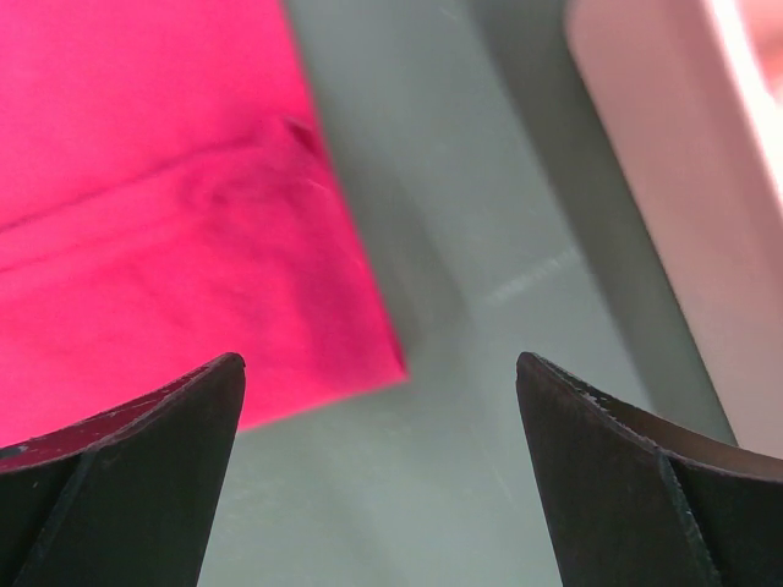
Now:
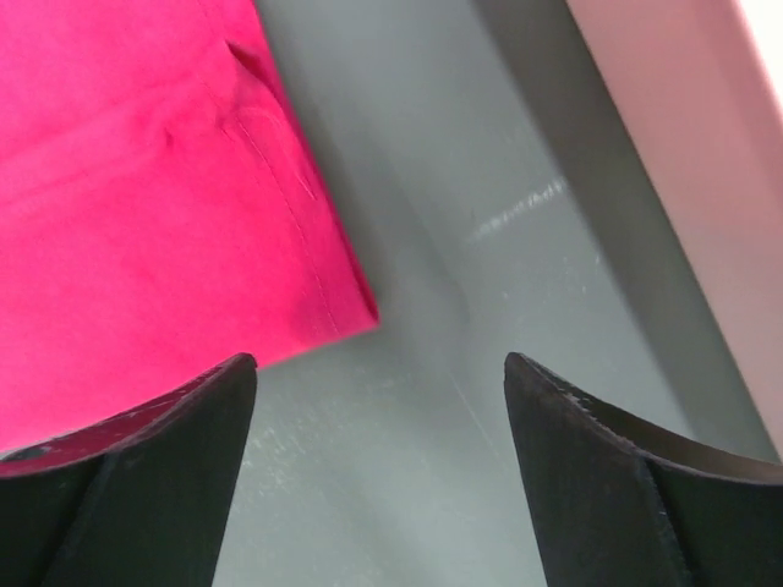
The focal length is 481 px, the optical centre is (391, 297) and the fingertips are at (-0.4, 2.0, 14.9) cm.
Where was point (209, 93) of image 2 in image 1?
[262, 160]
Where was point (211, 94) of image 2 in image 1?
[263, 161]
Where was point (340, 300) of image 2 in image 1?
[371, 353]
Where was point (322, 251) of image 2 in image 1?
[356, 307]
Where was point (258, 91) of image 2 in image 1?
[307, 161]
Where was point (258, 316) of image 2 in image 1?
[292, 366]
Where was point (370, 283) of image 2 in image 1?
[399, 337]
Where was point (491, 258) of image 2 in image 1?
[510, 316]
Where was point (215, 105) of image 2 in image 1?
[266, 172]
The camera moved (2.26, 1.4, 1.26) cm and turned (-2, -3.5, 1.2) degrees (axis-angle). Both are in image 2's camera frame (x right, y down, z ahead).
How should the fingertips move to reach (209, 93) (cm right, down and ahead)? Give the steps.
In image 1: (262, 160)
Lens distortion: small
With the camera's turn undone = (262, 160) rotated by (2, 3.5, -1.2) degrees = (289, 146)
Disparity in x = 289 - 209 = 80 px
Pixels from centre = 289 - 391 = -102 px
Depth = (focal length · move right - pixels from centre · move ahead) / disparity = (481 · 2.26 - (-102) · 1.26) / 80 = (1087.06 - (-128.52)) / 80 = 1215.58 / 80 = 15.2 cm
Right of the camera = (x - centre x) · depth / focal length = (209 - 391) · 15.2 / 481 = -5.8 cm
Down from the camera = (y - centre y) · depth / focal length = (93 - 297) · 15.2 / 481 = -6.4 cm
From the fingertips = (right, down, depth) - fingertips = (-5.8, -6.4, 15.2) - (-0.4, 2.0, 14.9) = (-5.4, -8.4, 0.3) cm
Would closing now pinch that exact spot? no
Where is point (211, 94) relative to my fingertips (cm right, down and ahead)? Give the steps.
In image 1: (263, 161)
Lens distortion: small
With the camera's turn undone = (263, 161) rotated by (2, 3.5, -1.2) degrees = (290, 147)
Disparity in x = 290 - 211 = 79 px
Pixels from centre = 290 - 391 = -101 px
Depth = (focal length · move right - pixels from centre · move ahead) / disparity = (481 · 2.26 - (-101) · 1.26) / 79 = (1087.06 - (-127.26)) / 79 = 1214.32 / 79 = 15.4 cm
Right of the camera = (x - centre x) · depth / focal length = (211 - 391) · 15.4 / 481 = -5.8 cm
Down from the camera = (y - centre y) · depth / focal length = (94 - 297) · 15.4 / 481 = -6.5 cm
From the fingertips = (right, down, depth) - fingertips = (-5.8, -6.5, 15.4) - (-0.4, 2.0, 14.9) = (-5.4, -8.5, 0.5) cm
Would closing now pinch that exact spot? no
